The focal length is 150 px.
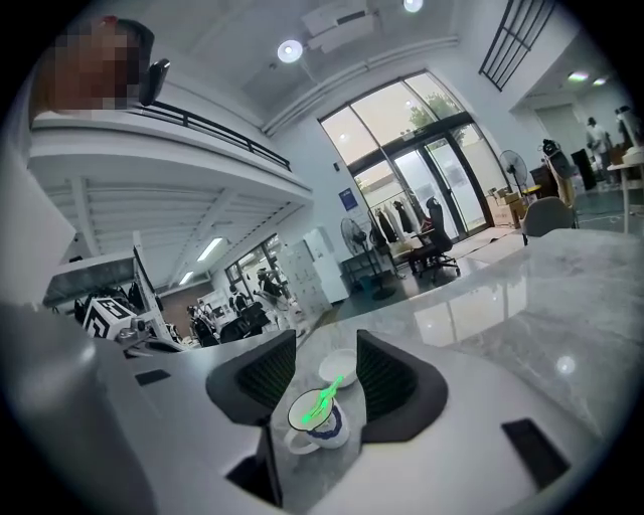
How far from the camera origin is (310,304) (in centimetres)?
343.7

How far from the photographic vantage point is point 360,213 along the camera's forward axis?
3.164 metres

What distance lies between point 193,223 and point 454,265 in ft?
14.353

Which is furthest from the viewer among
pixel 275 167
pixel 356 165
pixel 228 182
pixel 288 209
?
pixel 288 209

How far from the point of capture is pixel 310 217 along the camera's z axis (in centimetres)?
355.7

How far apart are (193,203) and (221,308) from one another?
14.842 feet

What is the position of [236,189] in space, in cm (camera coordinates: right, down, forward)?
(-121.9, -94.7, 187.9)

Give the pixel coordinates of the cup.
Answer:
(327, 427)

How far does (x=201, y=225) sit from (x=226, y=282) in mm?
3255

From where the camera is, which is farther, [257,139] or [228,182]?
[257,139]

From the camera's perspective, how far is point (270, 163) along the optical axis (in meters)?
2.217

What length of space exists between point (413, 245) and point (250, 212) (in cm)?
371.8

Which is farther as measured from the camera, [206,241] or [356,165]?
[356,165]

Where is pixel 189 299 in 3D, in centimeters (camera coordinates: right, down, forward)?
(-463.9, 148.0, 418.0)

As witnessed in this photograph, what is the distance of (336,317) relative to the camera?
248.4 centimetres

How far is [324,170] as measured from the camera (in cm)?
326.7

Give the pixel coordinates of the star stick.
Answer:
(320, 399)

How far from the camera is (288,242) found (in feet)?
12.812

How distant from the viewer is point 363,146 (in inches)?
121.75
